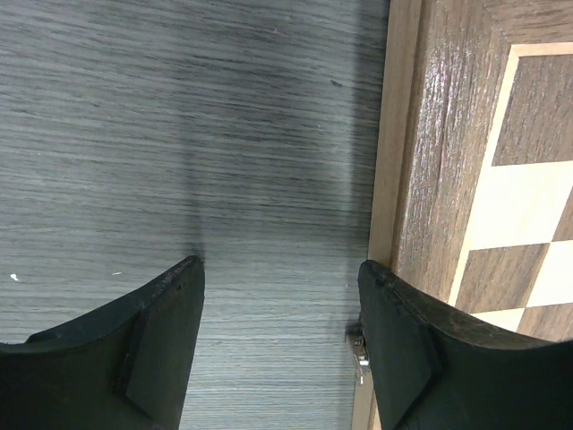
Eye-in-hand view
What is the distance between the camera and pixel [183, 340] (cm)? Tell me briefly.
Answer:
The range from the camera to pixel [183, 340] is 12 cm.
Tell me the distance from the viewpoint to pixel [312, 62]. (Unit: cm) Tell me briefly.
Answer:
In camera coordinates, pixel [312, 62] has a depth of 12 cm.
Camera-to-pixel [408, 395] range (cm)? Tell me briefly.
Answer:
From where the picture was taken, pixel [408, 395] is about 9 cm away.
